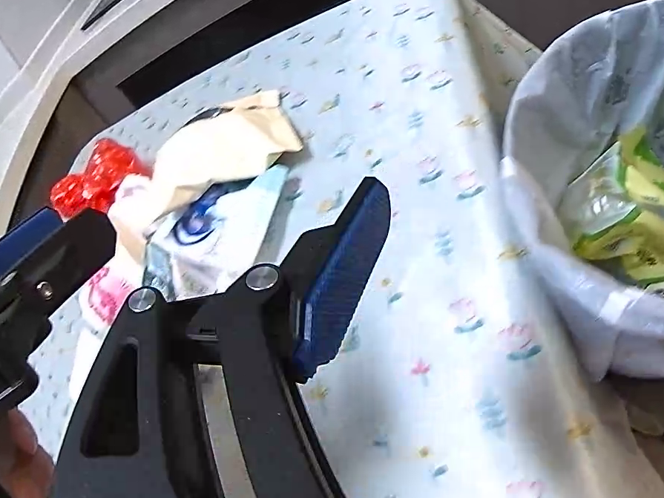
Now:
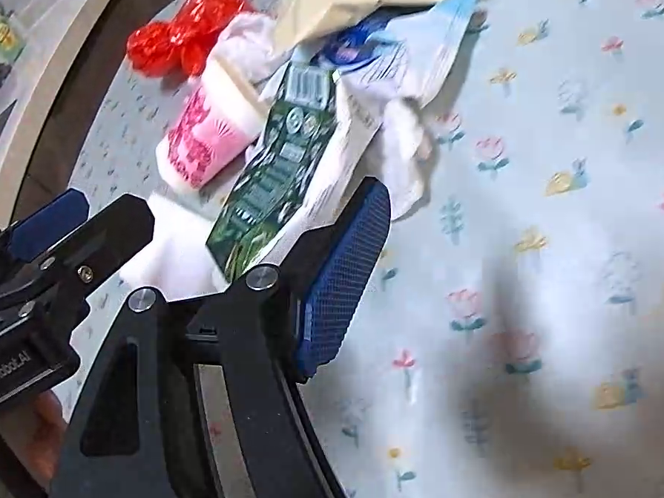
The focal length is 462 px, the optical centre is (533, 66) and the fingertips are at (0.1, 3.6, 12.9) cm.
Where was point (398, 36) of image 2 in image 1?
[223, 213]
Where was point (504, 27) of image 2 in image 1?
[311, 195]
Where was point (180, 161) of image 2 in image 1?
[96, 307]
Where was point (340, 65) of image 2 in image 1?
[188, 237]
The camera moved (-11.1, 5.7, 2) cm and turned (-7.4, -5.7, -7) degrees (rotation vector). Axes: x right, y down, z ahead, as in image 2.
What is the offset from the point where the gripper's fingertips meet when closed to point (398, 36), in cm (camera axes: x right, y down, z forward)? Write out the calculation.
In image 1: (223, 213)
Lens distortion: too large to triangulate
Estimated depth ≈ 24.9 cm
Right of the camera ≈ -7.5 cm
Down from the camera ≈ -1.7 cm
Offset = (right, down, depth) − fingertips = (-7.5, -1.7, 24.9) − (0.1, 3.6, 12.9) = (-7.6, -5.3, 12.0) cm
Would closing now pinch that exact spot? no
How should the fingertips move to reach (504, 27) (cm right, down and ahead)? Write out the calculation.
In image 1: (311, 195)
Lens distortion: too large to triangulate
Estimated depth ≈ 27.9 cm
Right of the camera = (x − centre x) × depth / focal length = (504 − 533) × 27.9 / 462 = -1.8 cm
Down from the camera = (y − centre y) × depth / focal length = (27 − 66) × 27.9 / 462 = -2.4 cm
Offset = (right, down, depth) − fingertips = (-1.8, -2.4, 27.9) − (0.1, 3.6, 12.9) = (-1.9, -6.0, 15.0) cm
Would closing now pinch that exact spot? no
